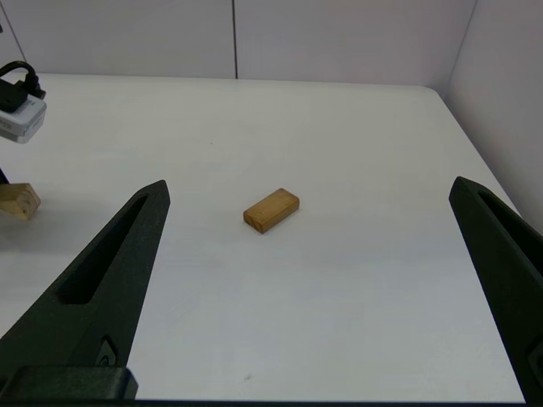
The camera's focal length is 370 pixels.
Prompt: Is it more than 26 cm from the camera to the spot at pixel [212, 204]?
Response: yep

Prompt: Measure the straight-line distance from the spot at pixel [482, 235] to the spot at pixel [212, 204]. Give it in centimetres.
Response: Around 33.6 cm, point to point.

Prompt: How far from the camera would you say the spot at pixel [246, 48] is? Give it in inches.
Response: It's 25.6 in away.

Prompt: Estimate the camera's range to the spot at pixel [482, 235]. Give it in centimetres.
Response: The spot at pixel [482, 235] sits about 10.1 cm away.

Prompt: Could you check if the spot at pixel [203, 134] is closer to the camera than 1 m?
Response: yep

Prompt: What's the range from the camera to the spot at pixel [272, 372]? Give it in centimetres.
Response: 26.8 cm, roughly.

